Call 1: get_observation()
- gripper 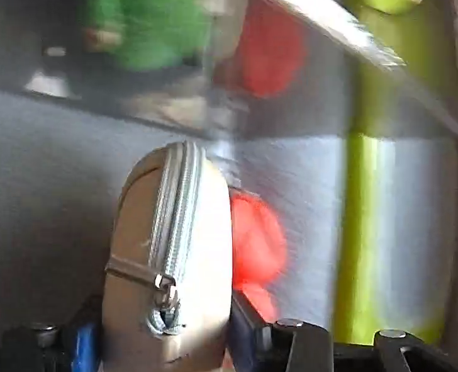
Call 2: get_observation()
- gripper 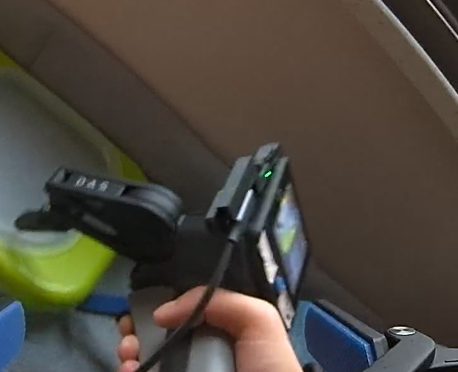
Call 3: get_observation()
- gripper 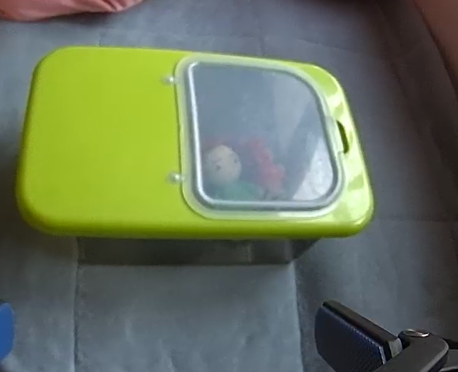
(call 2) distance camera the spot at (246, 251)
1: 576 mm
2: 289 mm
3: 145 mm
2: 289 mm
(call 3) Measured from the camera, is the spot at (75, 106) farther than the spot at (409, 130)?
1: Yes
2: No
2: No
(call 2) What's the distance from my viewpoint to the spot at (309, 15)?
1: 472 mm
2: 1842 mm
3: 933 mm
1: 472 mm
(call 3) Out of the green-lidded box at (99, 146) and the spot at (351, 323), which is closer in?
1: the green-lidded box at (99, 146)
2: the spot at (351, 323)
2: the spot at (351, 323)
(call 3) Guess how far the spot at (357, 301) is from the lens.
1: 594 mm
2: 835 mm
1: 594 mm
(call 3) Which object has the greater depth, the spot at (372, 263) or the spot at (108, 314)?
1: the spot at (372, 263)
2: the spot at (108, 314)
1: the spot at (372, 263)
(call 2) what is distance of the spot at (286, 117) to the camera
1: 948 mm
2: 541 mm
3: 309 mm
2: 541 mm
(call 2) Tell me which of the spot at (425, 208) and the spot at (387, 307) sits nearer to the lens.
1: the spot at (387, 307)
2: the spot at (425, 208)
2: the spot at (425, 208)
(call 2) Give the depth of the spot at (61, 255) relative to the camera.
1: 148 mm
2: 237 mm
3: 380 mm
3: 380 mm
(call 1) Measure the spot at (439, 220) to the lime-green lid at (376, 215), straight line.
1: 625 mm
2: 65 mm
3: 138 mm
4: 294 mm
3: 138 mm
